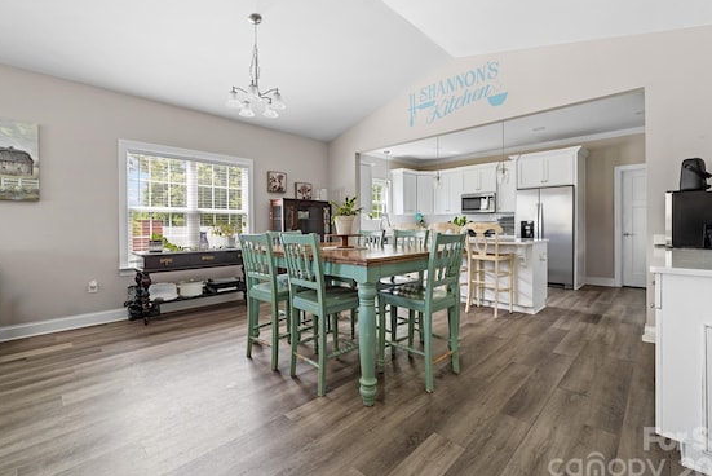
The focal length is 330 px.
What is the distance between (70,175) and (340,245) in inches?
117

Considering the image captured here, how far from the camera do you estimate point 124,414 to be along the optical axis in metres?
1.95

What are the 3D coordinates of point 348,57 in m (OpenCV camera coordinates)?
(-0.08, -2.05, 3.68)

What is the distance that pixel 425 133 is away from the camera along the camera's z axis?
4.39 metres

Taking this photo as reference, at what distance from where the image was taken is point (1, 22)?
2690 millimetres

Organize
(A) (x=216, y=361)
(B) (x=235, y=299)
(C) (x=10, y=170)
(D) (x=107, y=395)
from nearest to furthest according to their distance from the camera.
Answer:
(D) (x=107, y=395), (A) (x=216, y=361), (C) (x=10, y=170), (B) (x=235, y=299)

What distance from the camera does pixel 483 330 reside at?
10.9ft

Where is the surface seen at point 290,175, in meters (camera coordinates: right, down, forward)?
(-1.06, -1.03, 5.38)

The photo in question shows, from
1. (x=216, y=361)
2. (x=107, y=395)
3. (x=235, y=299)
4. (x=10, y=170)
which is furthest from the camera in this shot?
(x=235, y=299)

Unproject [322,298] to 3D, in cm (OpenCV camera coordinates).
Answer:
(-21, 37, 208)

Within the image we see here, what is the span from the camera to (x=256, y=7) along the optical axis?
2.83 meters

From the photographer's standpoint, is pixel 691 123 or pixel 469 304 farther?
pixel 469 304

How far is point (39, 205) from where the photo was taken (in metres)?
3.35

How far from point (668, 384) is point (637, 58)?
9.48 ft

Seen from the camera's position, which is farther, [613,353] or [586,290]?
[586,290]

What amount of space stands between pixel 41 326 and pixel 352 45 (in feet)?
14.0

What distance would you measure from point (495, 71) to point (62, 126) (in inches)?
184

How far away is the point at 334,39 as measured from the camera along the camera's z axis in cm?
336

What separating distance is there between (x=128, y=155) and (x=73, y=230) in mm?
999

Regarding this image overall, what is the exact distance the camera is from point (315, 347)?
2837 mm

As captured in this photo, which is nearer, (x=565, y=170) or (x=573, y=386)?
(x=573, y=386)

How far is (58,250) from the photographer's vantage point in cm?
348

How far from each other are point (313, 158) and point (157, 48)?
2810 millimetres
